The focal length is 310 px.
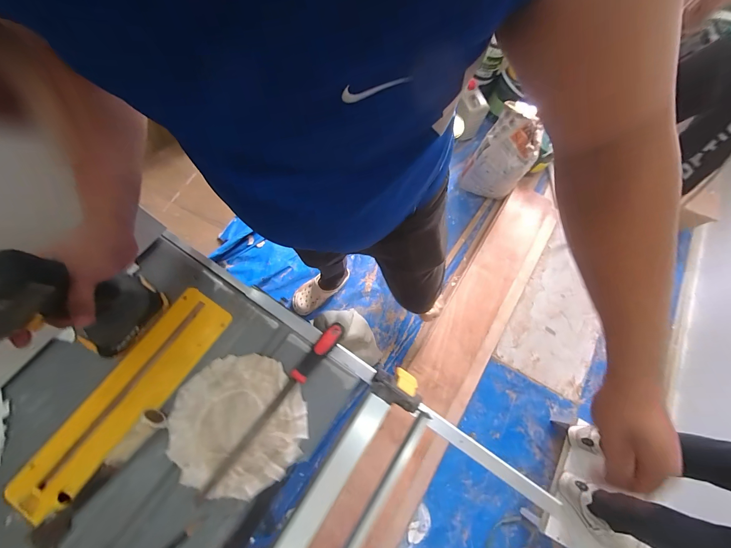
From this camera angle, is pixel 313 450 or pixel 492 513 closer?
pixel 313 450

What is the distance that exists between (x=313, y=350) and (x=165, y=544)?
30.9 cm

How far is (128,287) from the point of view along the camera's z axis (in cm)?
44.1

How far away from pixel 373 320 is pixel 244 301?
0.913 meters

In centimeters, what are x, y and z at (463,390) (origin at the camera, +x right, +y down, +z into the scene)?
(40.1, 47.9, 127.1)

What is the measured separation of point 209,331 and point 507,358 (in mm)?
1259

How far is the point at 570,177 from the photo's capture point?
1.080ft

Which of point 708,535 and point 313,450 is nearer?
point 313,450

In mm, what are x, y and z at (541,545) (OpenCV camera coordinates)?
(659, 1020, 1167)

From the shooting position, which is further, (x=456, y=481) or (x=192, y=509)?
(x=456, y=481)

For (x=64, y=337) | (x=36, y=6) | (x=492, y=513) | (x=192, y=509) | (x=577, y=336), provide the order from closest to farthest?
(x=36, y=6)
(x=192, y=509)
(x=64, y=337)
(x=492, y=513)
(x=577, y=336)

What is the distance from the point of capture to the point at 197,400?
45.8 centimetres

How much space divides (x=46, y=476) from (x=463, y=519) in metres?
1.300

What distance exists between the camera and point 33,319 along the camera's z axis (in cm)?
32.4

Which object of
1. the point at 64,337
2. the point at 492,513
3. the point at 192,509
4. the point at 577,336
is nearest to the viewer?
the point at 192,509

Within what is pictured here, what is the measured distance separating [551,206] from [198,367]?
1.704m

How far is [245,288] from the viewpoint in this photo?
541mm

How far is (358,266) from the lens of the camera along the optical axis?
145.7cm

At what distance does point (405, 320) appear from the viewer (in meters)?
1.401

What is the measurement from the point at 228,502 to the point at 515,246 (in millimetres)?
1445

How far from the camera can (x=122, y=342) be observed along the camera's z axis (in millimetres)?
454

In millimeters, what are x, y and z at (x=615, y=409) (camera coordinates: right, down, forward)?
(249, 135, 310)

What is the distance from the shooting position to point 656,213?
0.900ft
